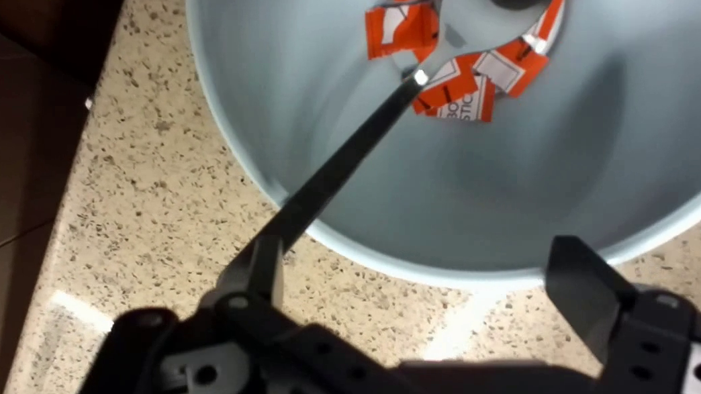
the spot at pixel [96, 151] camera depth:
27.4 centimeters
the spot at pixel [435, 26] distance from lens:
21.5 centimeters
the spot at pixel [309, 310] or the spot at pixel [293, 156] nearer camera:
the spot at pixel [293, 156]
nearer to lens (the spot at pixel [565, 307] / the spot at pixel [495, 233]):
the spot at pixel [565, 307]
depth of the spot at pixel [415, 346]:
28.1 centimeters
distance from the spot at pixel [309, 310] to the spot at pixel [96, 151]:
15.2 centimeters
